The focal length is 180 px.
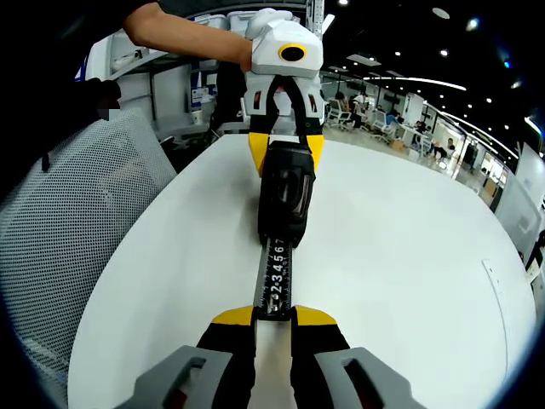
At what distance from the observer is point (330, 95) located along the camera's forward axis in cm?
392.3

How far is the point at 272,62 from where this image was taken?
0.13m

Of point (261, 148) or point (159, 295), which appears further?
point (261, 148)

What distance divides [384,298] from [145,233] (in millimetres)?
262

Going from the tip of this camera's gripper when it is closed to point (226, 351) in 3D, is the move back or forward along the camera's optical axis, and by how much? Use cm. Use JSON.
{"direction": "back", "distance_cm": 6.9}

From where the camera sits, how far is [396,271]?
155 mm

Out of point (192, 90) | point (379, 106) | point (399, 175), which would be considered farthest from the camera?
point (379, 106)

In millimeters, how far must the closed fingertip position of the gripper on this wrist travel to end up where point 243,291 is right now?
31

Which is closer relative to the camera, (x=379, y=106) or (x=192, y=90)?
(x=192, y=90)

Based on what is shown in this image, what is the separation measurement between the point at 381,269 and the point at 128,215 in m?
0.34

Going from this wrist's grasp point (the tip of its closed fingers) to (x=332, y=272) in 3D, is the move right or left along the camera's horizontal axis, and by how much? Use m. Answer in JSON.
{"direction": "right", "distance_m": 0.049}

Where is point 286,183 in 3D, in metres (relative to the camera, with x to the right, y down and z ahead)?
(0.010, -0.028, 0.146)

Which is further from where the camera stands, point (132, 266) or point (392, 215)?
point (392, 215)

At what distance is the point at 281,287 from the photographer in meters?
0.13

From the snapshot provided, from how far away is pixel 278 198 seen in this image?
14.8 cm

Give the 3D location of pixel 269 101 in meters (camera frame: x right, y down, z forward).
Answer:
(-0.005, -0.124, 0.165)

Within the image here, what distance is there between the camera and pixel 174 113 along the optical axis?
181.8 cm

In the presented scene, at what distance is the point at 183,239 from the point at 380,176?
1.227ft

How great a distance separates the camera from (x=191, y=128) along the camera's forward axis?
92.5 centimetres

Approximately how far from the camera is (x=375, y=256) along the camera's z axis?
0.17 meters

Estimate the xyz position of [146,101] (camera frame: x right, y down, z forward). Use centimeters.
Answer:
(-140.7, -126.9, 129.0)

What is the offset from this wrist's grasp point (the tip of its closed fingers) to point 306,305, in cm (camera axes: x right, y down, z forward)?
(2.2, 0.8, 0.4)

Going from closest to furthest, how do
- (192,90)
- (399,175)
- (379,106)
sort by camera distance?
(399,175) → (192,90) → (379,106)

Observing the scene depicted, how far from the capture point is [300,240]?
0.554ft

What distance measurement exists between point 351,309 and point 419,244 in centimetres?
15.3

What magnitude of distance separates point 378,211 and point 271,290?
0.649 ft

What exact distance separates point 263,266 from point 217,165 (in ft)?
0.77
